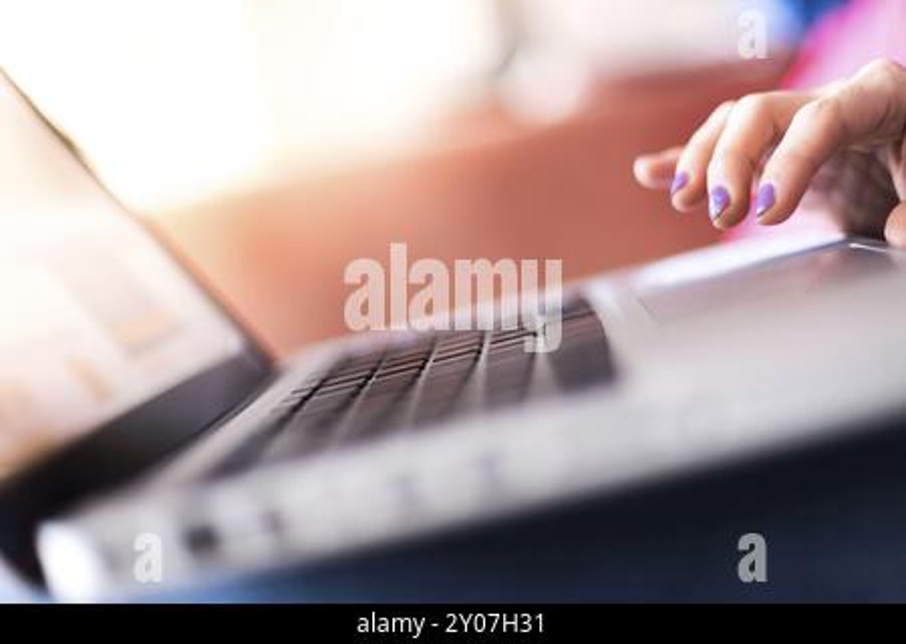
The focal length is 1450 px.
How far is the touchpad at [768, 280] from me, looking through this camera? (in inches) Just the number. -> 14.7
